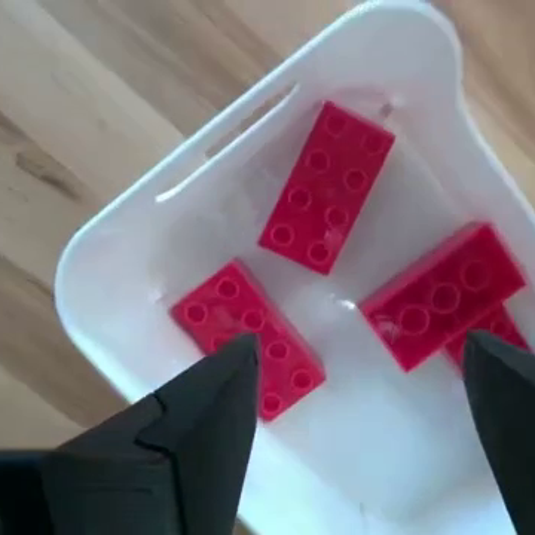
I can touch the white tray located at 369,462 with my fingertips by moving 1 cm right, 11 cm down and 9 cm forward.
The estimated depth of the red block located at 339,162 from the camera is 19 cm.
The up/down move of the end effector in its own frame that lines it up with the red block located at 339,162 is 3 cm up.
